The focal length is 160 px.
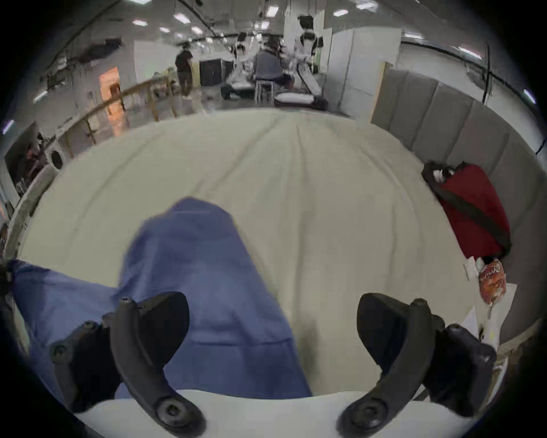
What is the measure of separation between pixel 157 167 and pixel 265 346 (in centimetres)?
36.7

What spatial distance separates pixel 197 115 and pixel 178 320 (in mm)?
731

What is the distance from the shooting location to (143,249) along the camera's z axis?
0.152 meters

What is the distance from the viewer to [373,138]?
0.458m

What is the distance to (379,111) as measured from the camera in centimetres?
56.3

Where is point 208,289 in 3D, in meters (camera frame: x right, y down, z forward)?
(-0.063, 0.068, 0.140)

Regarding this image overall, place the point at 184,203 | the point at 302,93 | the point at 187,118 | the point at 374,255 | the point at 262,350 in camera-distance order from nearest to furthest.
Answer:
the point at 262,350, the point at 374,255, the point at 184,203, the point at 187,118, the point at 302,93

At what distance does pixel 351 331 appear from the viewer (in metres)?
0.120

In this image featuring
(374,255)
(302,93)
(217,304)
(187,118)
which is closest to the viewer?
(217,304)

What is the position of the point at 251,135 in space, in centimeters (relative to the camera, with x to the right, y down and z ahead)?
(-5.7, -21.5, 37.8)

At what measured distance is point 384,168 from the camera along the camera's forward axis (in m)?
0.323

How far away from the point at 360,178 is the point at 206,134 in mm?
402

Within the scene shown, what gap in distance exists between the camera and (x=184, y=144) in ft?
1.128

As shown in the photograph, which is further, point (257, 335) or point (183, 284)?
point (183, 284)

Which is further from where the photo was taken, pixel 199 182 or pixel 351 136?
pixel 351 136

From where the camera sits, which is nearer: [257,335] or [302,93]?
[257,335]

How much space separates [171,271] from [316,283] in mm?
153

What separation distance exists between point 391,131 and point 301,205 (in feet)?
2.226

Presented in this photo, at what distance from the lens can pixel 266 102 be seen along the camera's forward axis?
2438mm

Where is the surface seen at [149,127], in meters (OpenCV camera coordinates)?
(-0.540, -0.400, 0.491)

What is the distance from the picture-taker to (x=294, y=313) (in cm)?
13.3

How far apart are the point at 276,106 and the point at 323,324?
2.302 meters

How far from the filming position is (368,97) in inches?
64.82
